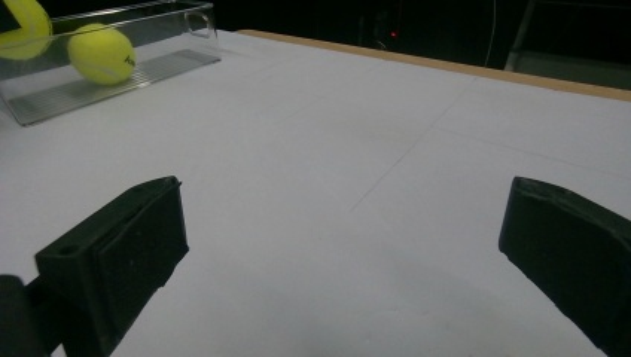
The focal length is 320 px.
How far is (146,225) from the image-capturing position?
69mm

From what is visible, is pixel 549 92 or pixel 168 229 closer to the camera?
pixel 168 229

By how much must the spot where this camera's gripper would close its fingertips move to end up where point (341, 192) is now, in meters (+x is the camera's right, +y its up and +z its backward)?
(0.009, -0.003, -0.106)

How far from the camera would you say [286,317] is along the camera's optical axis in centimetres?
14.8

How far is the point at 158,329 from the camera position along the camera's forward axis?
145 millimetres

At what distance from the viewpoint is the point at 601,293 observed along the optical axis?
0.212 ft

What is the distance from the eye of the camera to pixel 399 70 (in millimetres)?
405

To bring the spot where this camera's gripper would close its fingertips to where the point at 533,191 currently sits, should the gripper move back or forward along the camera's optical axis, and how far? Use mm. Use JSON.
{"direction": "back", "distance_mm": 33}

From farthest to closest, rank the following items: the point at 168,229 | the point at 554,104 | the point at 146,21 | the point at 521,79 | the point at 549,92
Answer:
the point at 521,79, the point at 146,21, the point at 549,92, the point at 554,104, the point at 168,229

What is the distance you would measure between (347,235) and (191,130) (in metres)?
0.19

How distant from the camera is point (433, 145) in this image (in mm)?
263

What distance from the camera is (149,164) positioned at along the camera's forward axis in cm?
25.3

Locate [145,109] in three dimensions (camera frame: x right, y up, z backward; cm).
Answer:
(-17.7, 7.2, -33.7)

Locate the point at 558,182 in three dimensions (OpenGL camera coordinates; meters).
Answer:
(0.168, -0.003, -0.221)

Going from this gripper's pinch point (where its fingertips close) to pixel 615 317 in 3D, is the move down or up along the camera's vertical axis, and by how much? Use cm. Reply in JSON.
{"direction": "down", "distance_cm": 2.1}

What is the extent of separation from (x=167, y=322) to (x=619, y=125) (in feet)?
1.23

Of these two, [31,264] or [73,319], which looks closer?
[73,319]

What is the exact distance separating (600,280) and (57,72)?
1.368 ft

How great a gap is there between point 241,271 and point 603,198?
0.753 ft

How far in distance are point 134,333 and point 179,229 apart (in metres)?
0.10

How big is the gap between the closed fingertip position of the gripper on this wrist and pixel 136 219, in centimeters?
6.5

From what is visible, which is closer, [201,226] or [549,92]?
[201,226]

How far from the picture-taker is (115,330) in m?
0.06

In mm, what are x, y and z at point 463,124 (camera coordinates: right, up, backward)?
(133, 48, -289)

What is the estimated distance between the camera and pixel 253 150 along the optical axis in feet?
0.87

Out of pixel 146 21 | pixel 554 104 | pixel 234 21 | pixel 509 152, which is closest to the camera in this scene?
pixel 509 152

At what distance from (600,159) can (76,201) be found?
37.9 cm
